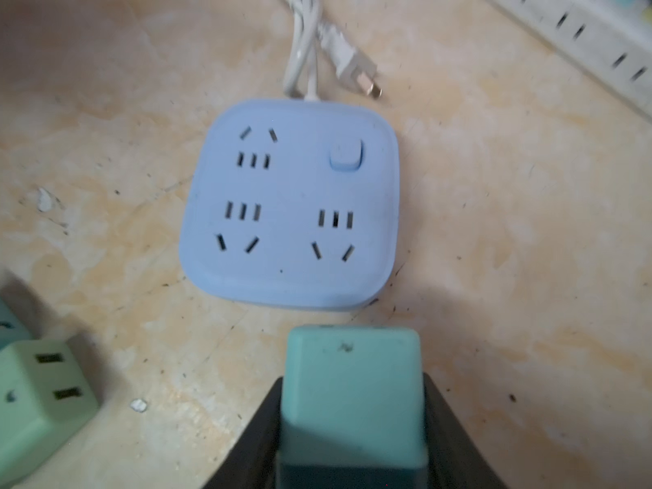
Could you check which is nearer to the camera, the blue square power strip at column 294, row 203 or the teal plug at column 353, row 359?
That would be the teal plug.

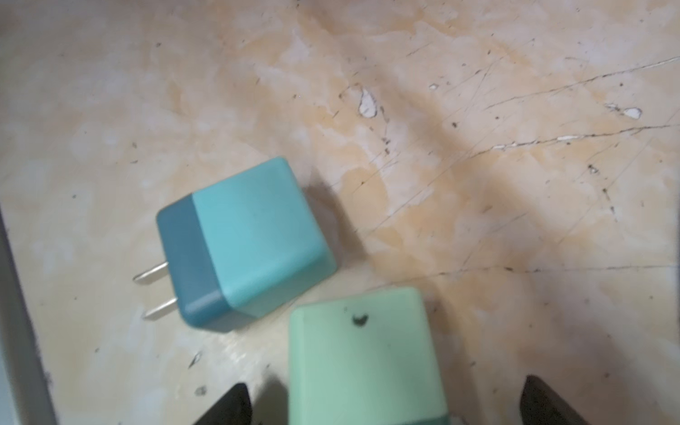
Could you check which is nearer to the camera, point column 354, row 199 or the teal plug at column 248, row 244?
That would be the teal plug at column 248, row 244.

